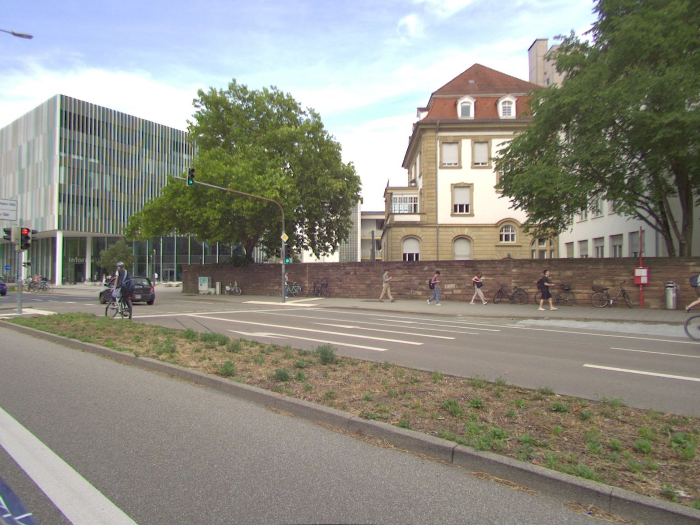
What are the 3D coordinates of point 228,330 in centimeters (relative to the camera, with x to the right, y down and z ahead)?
(-333, 178, 1177)

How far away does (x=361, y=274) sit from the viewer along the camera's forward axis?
27.2m

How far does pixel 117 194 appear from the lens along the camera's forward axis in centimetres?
7079

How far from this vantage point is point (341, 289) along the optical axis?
2794cm

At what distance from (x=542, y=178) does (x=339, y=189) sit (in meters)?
15.7

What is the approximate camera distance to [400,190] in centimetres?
4540

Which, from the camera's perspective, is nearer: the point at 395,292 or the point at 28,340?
the point at 28,340

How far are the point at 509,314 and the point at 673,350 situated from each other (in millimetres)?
8186

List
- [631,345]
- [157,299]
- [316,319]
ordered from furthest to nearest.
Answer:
[157,299] > [316,319] > [631,345]

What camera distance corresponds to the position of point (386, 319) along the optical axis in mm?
16819

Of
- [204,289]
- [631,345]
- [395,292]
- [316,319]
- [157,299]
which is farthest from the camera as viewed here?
[204,289]

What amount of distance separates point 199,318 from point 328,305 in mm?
10027

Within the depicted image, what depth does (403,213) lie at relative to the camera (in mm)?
45580

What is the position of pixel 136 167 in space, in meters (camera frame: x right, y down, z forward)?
(-36.52, -15.78, 73.27)

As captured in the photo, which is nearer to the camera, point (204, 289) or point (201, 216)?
point (201, 216)

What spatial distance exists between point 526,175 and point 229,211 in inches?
704

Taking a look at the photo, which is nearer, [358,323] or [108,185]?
[358,323]

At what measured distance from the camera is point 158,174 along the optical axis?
76755 mm

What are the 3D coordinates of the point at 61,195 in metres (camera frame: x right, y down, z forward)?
(-43.16, -9.72, 63.78)

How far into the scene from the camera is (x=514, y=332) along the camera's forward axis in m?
13.0

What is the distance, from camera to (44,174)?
65836 mm

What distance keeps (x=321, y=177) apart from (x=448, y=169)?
14750mm

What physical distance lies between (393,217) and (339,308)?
20454 mm
